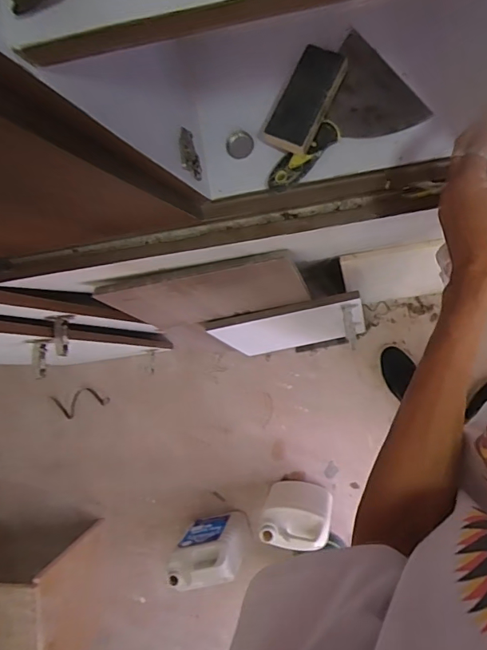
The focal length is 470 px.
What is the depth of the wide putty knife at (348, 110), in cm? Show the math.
Edges: (267, 186), (428, 107)
Real size across the view ≈ 22.1 cm
Apparent size = √((428 − 267)² + (186 − 107)²) = 179 px
Depth = focal length × real size / apparent size = 470 × 22.1 / 179 = 58.0 cm
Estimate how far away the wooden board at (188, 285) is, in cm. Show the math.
Edges: (95, 299), (296, 264)
Real size across the view ≈ 39.3 cm
Apparent size = √((296 − 95)² + (299 − 264)²) = 204 px
Depth = focal length × real size / apparent size = 470 × 39.3 / 204 = 90.5 cm
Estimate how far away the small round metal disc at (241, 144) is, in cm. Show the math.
Edges: (240, 129), (240, 159)
Real size across the view ≈ 3.8 cm
Apparent size = 159 − 129 = 30 px
Depth = focal length × real size / apparent size = 470 × 3.8 / 30 = 59.5 cm
